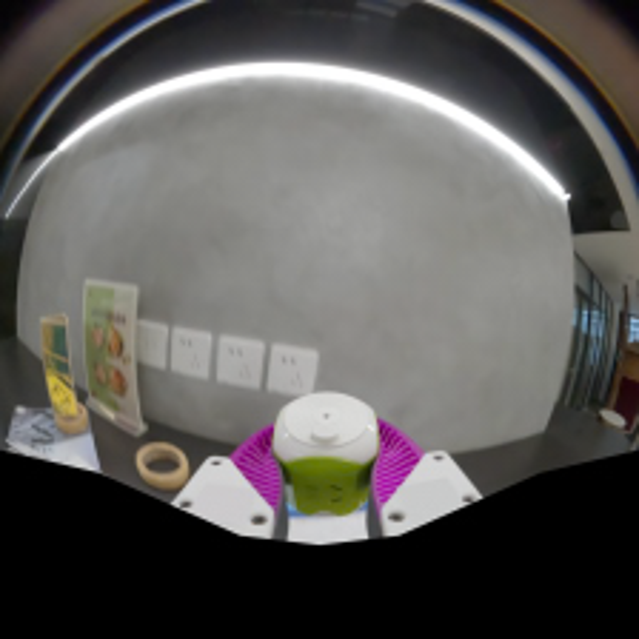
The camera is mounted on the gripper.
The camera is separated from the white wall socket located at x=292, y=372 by 18.0 inches.
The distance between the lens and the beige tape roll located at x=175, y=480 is 10.9 inches.
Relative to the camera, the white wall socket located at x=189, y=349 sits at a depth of 17.3 inches.
